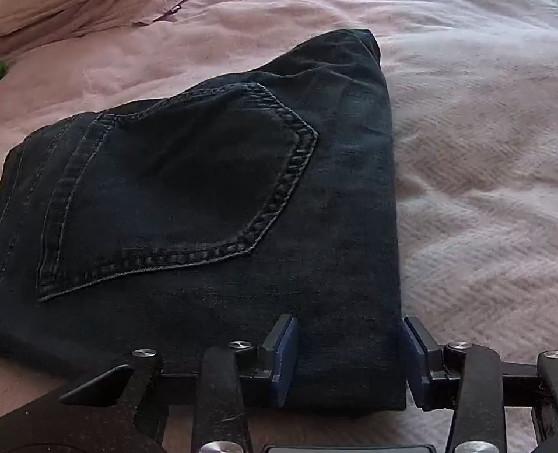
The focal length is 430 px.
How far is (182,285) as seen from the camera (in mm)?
178

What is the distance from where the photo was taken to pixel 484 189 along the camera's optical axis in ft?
0.699

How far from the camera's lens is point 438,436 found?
12.1cm

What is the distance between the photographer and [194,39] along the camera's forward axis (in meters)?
0.574

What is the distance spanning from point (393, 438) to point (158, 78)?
481 mm

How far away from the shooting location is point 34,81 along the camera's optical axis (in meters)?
0.713

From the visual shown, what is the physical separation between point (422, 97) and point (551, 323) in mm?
183

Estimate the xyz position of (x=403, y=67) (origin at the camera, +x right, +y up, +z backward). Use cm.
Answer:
(9.3, 12.2, -30.6)

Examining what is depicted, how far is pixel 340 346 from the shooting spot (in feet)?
0.454

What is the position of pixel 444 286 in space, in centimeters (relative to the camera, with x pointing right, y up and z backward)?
(7.0, -2.6, -17.5)

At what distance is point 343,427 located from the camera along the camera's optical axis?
13.3cm

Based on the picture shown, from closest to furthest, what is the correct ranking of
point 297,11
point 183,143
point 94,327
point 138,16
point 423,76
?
1. point 94,327
2. point 183,143
3. point 423,76
4. point 297,11
5. point 138,16

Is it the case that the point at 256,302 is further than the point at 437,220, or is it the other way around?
the point at 437,220

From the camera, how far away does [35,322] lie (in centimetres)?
18.6

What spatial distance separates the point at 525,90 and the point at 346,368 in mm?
246

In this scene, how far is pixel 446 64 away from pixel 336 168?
0.602 feet

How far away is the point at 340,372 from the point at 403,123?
0.181 metres

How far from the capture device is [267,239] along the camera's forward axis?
0.595 ft

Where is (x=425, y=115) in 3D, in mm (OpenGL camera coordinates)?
(94, 72, -262)

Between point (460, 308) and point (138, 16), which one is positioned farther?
point (138, 16)

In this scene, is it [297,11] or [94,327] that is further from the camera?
[297,11]

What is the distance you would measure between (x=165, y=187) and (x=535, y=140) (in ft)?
0.719

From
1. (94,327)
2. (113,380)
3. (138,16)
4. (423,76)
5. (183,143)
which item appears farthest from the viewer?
(138,16)
